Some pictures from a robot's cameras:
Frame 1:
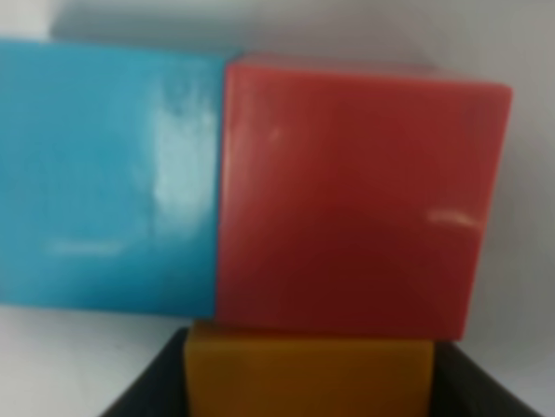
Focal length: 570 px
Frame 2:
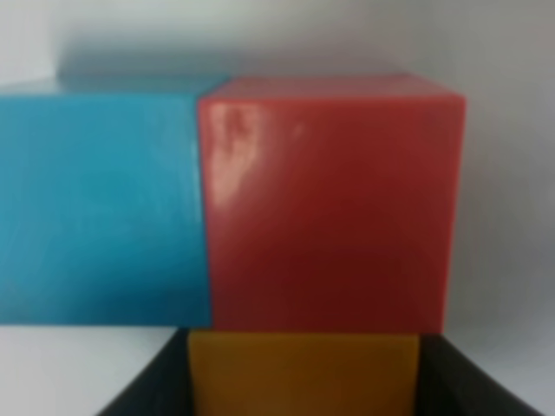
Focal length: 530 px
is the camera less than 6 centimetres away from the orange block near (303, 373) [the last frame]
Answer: no
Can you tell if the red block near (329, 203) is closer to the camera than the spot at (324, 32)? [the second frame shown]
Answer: yes
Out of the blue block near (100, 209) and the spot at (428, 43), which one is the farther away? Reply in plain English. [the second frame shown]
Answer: Probably the spot at (428, 43).
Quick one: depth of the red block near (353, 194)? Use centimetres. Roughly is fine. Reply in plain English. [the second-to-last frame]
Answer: The camera is 9 centimetres from the red block near (353, 194).
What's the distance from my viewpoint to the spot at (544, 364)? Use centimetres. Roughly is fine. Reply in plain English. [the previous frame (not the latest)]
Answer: Close to 14 centimetres.
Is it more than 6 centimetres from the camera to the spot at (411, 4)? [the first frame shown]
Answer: yes
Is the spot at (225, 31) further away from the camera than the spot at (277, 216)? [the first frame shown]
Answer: yes
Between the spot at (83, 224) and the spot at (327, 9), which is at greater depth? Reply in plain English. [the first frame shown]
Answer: The farther one is the spot at (327, 9).
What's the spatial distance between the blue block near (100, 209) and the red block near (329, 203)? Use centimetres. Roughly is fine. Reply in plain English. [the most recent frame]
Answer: Just about 4 centimetres.
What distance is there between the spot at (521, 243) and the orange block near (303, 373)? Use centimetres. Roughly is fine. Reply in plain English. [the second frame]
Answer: The distance is about 6 centimetres.
